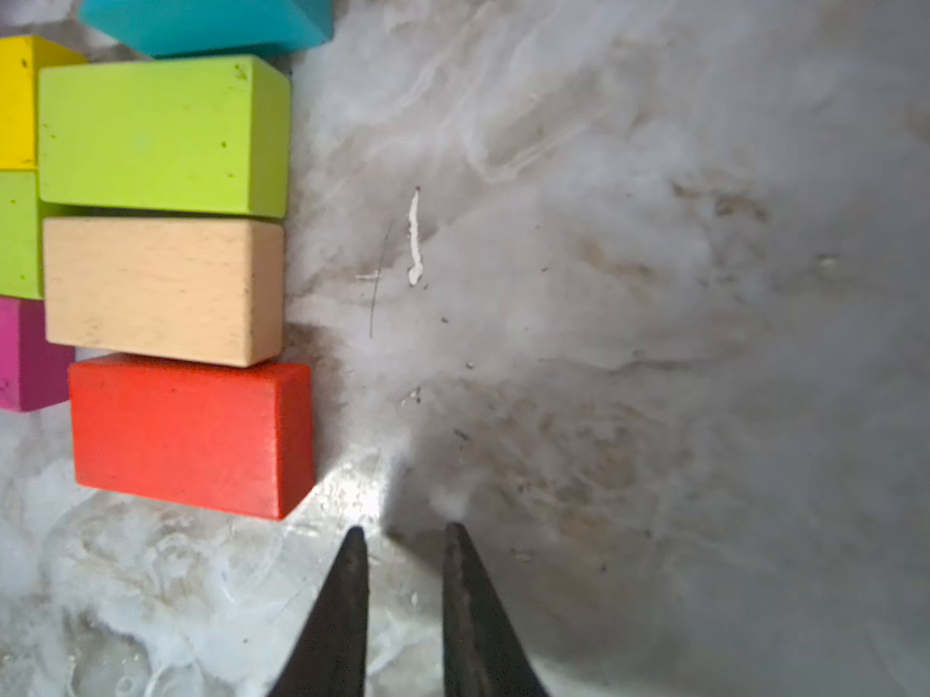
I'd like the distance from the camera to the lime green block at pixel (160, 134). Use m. Somewhere near 0.096 meters.
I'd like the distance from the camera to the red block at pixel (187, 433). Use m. Somewhere near 0.100 meters.
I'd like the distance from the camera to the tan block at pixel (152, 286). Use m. Somewhere near 0.101 meters.
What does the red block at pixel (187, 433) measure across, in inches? Just about 1.2 inches.
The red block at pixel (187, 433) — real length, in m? Looks like 0.060 meters.
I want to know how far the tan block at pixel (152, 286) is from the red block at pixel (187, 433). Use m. 0.032 meters
